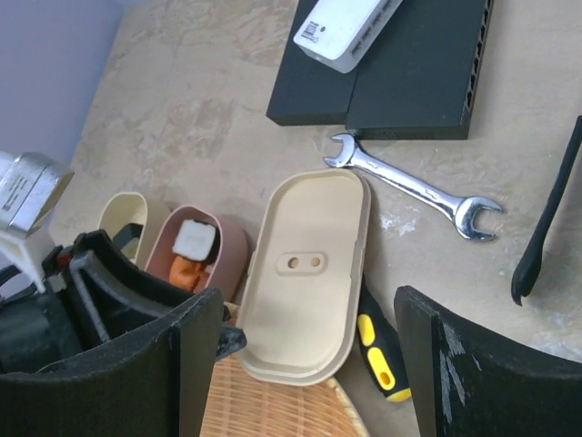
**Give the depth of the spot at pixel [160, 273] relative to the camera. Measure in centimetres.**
43.3 centimetres

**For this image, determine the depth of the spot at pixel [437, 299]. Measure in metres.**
0.285 metres

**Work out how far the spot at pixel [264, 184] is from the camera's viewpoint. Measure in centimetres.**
42.0 centimetres

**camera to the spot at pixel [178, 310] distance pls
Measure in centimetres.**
10.4 centimetres

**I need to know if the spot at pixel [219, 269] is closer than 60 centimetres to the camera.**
yes

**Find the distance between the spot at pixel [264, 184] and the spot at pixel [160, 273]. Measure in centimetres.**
14.8 centimetres

